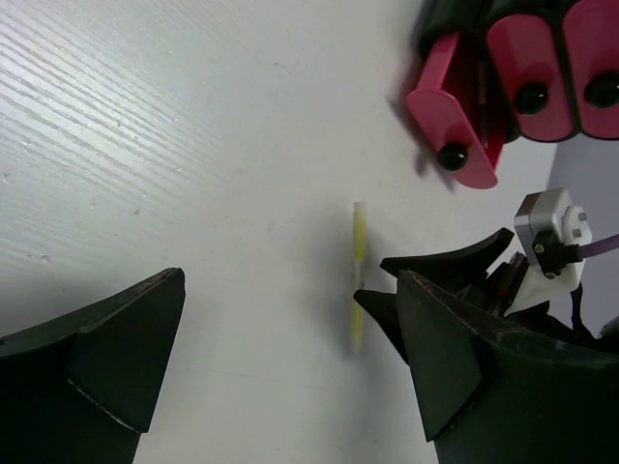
- Distance of the point at [433, 221] relative to the point at [603, 125] in mm? Roughly is fine. Just the number.
= 191
- Determine whether the point at [49, 15] or the point at [558, 172] is closer to the camera.
= point at [49, 15]
- How far does the camera sit from the point at [389, 91] in mm? Roughly is fine. Just the number.
= 363
- Give me the difference in range between the point at [603, 125] and the point at [73, 449], the first being farther. (Unit: mm) Roughly is fine. Just the number.
= 299
- Give an estimate of the distance between the point at [73, 449] and the point at [389, 91]. (Unit: mm) Roughly is fine. Just the number.
= 362
- depth of the point at [149, 328]
(Unit: mm) Roughly is fine. Just the number.
= 118
- Based on this photo, what's the distance between the point at [558, 172] and the point at [149, 328] in mm? Roughly is fine. Just the number.
= 950
